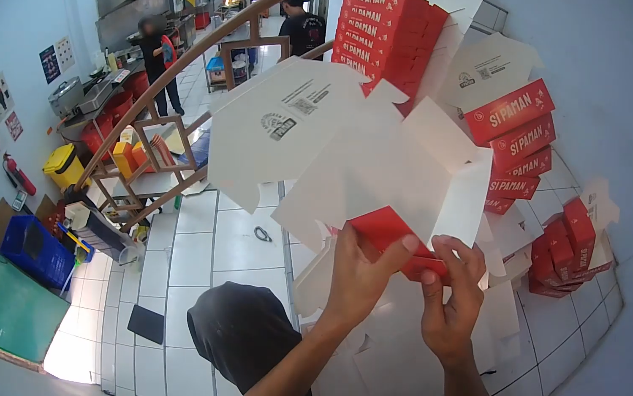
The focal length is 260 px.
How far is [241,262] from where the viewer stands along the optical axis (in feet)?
3.208

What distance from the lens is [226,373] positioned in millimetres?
274

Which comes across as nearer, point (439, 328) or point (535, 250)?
point (439, 328)

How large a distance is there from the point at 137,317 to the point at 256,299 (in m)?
1.274

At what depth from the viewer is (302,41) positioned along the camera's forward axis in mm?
1729

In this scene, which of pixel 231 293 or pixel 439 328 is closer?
pixel 439 328

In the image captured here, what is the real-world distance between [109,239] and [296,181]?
181.5cm

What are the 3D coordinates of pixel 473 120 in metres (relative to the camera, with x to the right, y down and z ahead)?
(0.268, -0.134, 0.370)

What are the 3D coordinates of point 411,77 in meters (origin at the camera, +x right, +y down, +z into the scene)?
(0.185, -0.237, 0.442)

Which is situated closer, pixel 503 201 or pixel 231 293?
pixel 231 293

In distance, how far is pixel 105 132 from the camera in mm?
2051

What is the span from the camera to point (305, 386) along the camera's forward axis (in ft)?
0.827

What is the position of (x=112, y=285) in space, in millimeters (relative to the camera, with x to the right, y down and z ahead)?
(-1556, 659, 1435)

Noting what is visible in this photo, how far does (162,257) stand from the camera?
1254 millimetres

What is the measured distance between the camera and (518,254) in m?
0.455

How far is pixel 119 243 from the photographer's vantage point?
4.520 feet

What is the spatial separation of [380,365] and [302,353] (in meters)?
0.186

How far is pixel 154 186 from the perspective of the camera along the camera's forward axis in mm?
1335

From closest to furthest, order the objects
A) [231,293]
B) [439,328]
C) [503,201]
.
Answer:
1. [439,328]
2. [231,293]
3. [503,201]

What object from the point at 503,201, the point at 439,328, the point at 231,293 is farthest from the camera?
the point at 503,201

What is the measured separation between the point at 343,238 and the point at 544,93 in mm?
425

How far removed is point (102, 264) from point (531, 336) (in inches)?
112.55

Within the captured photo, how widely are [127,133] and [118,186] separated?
1.146ft
